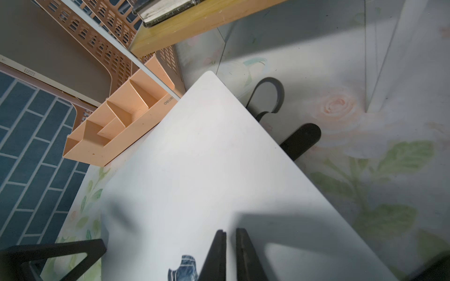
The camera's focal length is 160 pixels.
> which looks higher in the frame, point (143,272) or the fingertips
the fingertips
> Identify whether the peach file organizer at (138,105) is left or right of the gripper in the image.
left
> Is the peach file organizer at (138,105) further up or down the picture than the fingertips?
up
